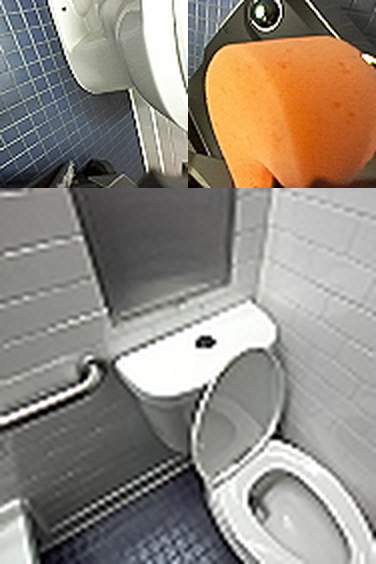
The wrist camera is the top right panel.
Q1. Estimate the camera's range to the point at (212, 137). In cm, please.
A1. 43.3 cm.

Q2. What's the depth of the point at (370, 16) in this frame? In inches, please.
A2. 17.6 in.

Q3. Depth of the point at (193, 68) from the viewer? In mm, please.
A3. 717 mm.

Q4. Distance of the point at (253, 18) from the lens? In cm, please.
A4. 26.0 cm.

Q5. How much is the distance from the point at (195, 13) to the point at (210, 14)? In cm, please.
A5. 7.8 cm.

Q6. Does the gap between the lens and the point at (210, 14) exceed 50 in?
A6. No.

